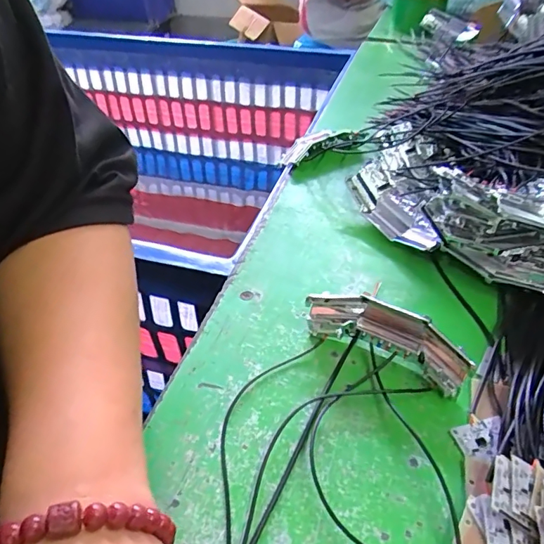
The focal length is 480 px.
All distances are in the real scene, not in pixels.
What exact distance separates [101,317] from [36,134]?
8.9 centimetres

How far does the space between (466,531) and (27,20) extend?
0.981 feet

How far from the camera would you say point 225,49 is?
0.93 metres

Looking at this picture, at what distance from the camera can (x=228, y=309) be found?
1.071 ft

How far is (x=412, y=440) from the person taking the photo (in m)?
0.25

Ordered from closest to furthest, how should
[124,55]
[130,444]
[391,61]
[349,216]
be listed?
1. [130,444]
2. [349,216]
3. [391,61]
4. [124,55]

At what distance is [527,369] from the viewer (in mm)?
268

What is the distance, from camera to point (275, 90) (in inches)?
36.84

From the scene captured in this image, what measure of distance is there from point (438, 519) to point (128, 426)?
147 millimetres

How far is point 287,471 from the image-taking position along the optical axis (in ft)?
0.79

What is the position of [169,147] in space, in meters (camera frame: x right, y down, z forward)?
(-0.236, -0.285, 1.088)

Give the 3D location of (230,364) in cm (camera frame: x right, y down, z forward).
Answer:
(-2.5, 5.7, 29.1)

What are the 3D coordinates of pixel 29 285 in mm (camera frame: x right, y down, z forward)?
(-114, 6, 223)

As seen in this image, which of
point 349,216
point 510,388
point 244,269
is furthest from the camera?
point 349,216

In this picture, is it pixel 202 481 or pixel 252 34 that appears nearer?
pixel 202 481

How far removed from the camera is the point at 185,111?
100.8cm

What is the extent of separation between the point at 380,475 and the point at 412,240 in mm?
188

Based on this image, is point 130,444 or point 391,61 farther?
point 391,61

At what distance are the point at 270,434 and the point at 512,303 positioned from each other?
19.0 centimetres

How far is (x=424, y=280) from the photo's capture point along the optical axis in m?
0.35

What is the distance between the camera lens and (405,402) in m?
0.26

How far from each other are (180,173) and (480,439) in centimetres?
97.7

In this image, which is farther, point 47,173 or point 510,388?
point 510,388
